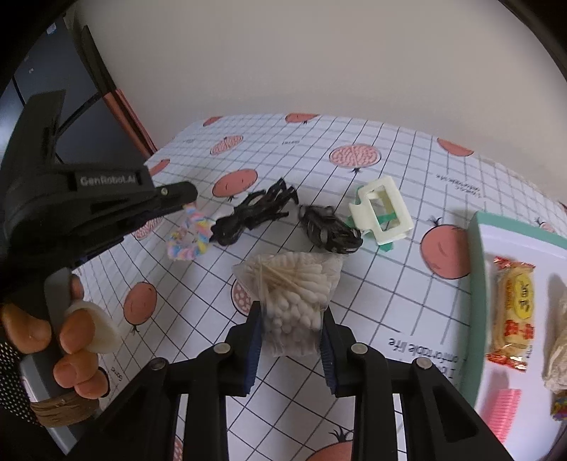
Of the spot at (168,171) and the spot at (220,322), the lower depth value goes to the spot at (220,322).
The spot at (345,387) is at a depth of 65 mm.
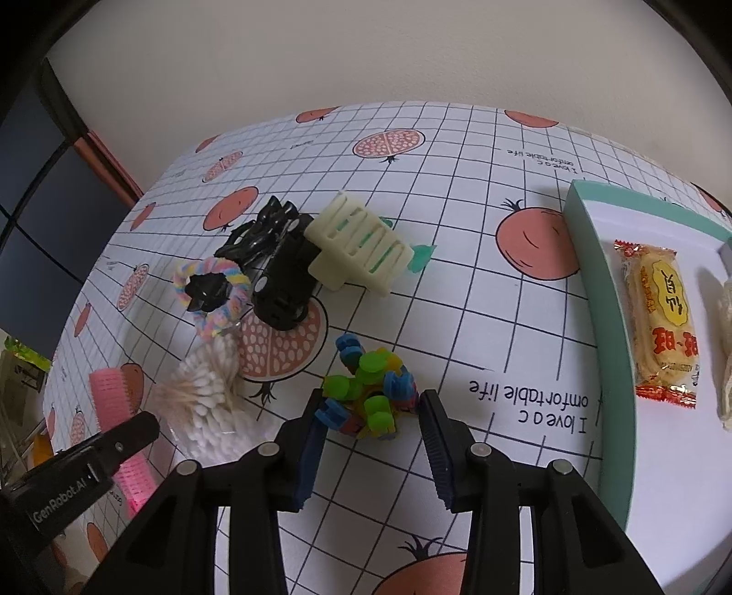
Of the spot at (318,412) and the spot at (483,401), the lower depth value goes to the spot at (318,412).
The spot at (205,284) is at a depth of 168 mm.
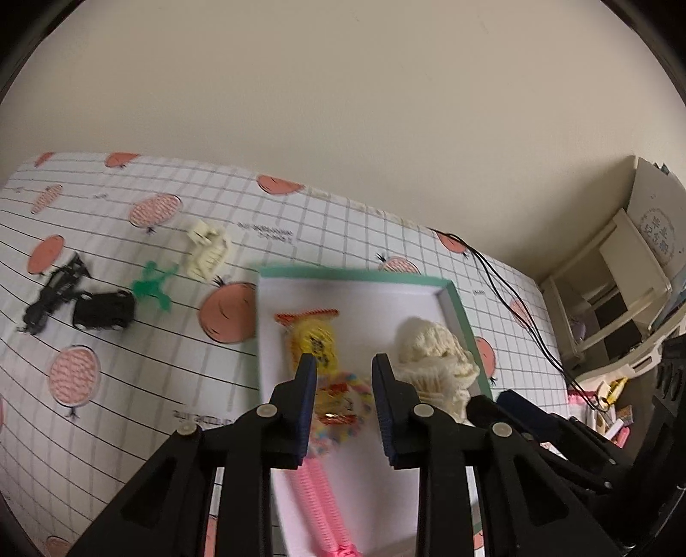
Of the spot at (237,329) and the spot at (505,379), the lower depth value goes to the spot at (237,329).
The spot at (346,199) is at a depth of 367 mm.
